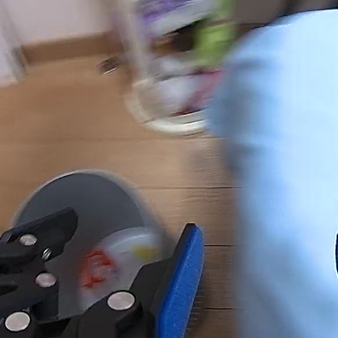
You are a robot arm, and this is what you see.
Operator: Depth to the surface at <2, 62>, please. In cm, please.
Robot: 101.0 centimeters
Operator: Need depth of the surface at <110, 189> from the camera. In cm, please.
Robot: 49.5 centimeters
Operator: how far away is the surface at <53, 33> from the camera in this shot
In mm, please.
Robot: 976 millimeters
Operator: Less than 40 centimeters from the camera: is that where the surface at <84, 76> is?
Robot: no
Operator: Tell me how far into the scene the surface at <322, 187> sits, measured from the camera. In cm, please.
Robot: 17.9 centimeters
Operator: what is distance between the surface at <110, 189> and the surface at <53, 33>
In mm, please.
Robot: 694 millimeters
